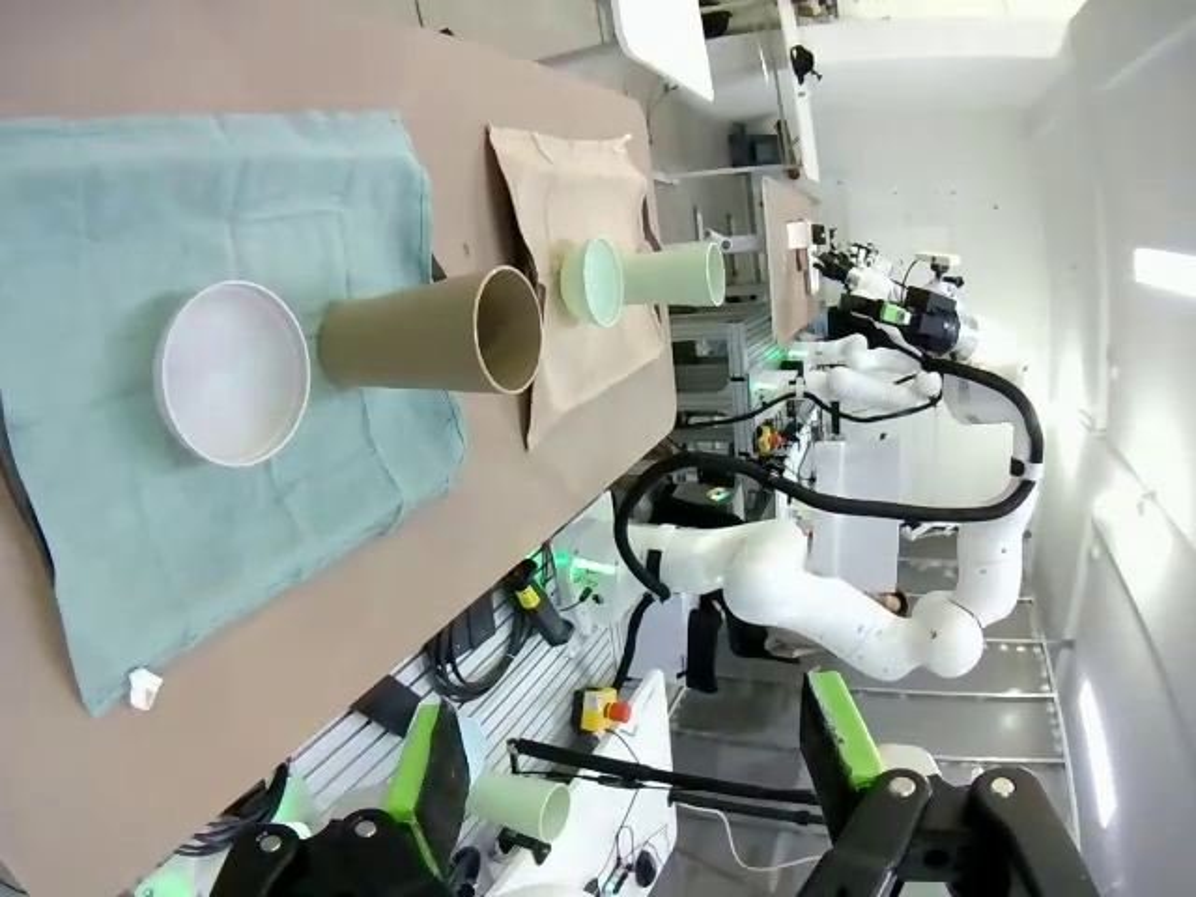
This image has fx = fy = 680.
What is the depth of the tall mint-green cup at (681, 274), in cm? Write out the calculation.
Actual span ≈ 13.5 cm
Opposite edges: (625, 274), (724, 274)
Span in pixels = 724 − 625 = 99 px
Distance = focal length × actual span / span in pixels = 680 × 13.5 / 99 = 92.7 cm
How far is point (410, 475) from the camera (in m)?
0.628
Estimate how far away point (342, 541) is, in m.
0.546
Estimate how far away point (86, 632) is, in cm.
33.3
